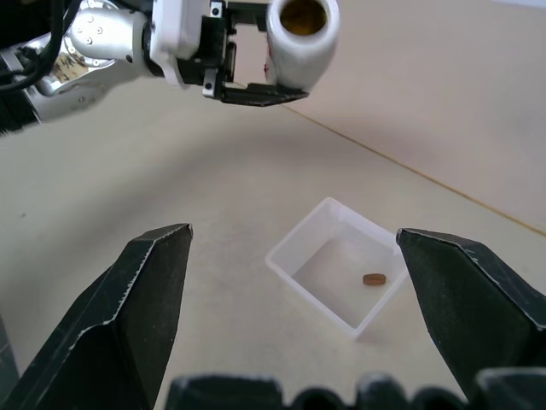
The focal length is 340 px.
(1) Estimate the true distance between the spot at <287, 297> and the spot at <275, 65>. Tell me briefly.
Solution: Between the spot at <287, 297> and the spot at <275, 65>, the distance is 18.1 centimetres.
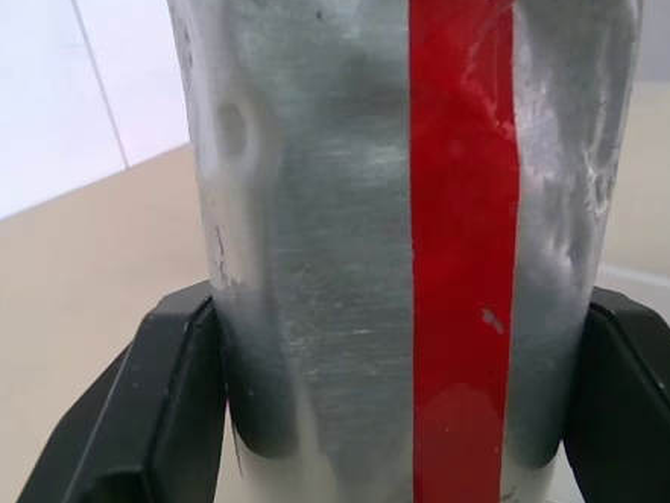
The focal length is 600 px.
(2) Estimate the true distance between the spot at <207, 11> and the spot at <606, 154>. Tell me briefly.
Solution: Between the spot at <207, 11> and the spot at <606, 154>, the distance is 4.6 centimetres.
